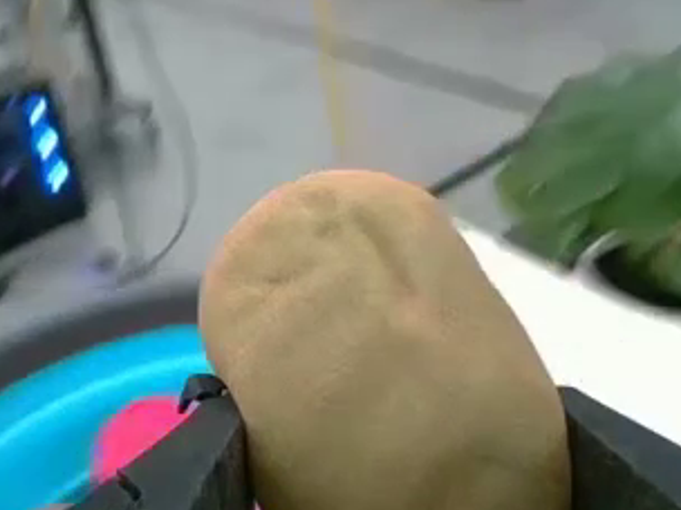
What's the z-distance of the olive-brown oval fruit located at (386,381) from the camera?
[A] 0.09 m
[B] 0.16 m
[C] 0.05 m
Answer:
A
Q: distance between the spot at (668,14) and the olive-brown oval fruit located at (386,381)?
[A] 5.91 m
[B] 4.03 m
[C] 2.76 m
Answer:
B
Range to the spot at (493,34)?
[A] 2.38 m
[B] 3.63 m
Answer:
B
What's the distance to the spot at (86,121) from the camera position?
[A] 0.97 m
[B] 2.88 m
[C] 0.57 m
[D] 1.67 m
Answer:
B
